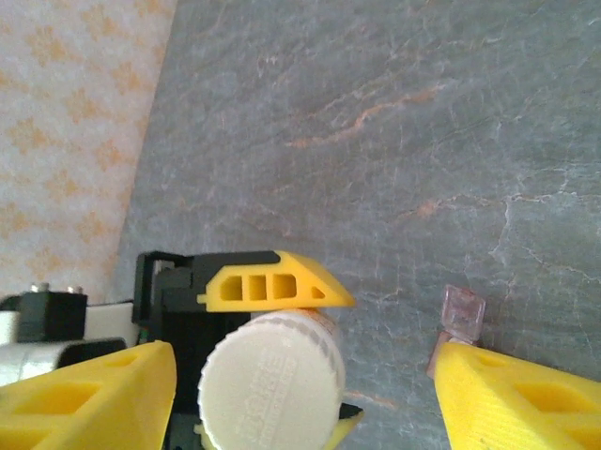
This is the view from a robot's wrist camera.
Prompt: the depth at the surface at (567, 116)? Report lengths in millimeters.
Response: Estimated at 249 millimeters.

Prompt: What's the depth of the surface at (220, 356) in this frame? Report lengths in millimeters.
Response: About 107 millimeters.

Prompt: Which sits in front relative to the camera, the surface at (180, 224) or the surface at (564, 332)?
Response: The surface at (564, 332), by the look of it.

Prompt: Distance from the surface at (18, 314) to the surface at (220, 356)? Report lengths in millimeters.
Response: Around 70 millimeters, point to point.

Prompt: Q: distance between the surface at (584, 247) and the surface at (564, 332)? Report lengths in millimeters.
Response: Close to 57 millimeters.

Prompt: Is the surface at (18, 314) more remote from the camera than the surface at (584, 247)? Yes or no?
Response: no

